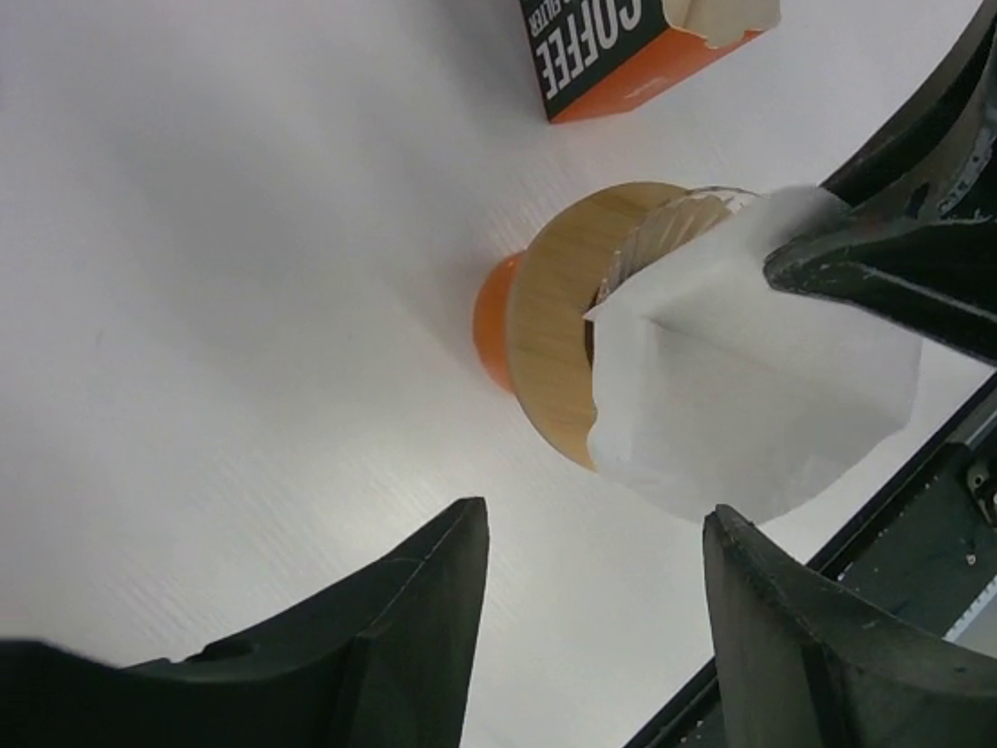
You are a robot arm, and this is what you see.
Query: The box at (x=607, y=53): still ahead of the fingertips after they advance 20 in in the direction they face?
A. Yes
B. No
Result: B. No
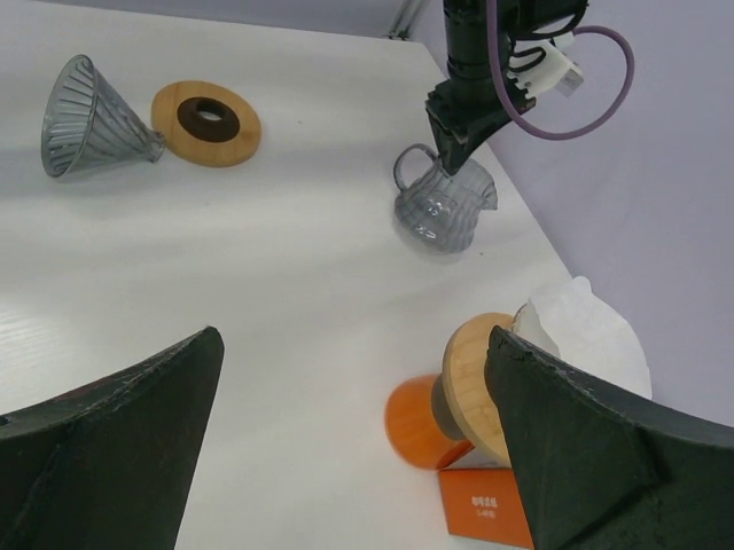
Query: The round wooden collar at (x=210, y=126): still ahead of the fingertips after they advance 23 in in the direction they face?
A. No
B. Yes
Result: A. No
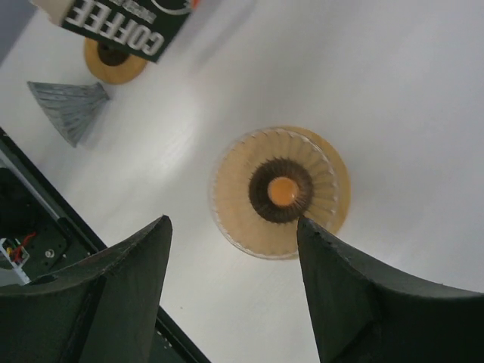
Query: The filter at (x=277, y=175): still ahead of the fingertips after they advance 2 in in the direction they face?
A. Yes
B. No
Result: A. Yes
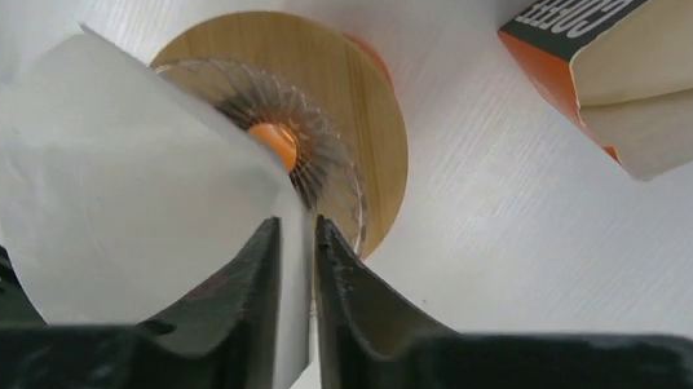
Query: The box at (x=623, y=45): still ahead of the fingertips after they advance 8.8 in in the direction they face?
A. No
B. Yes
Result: A. No
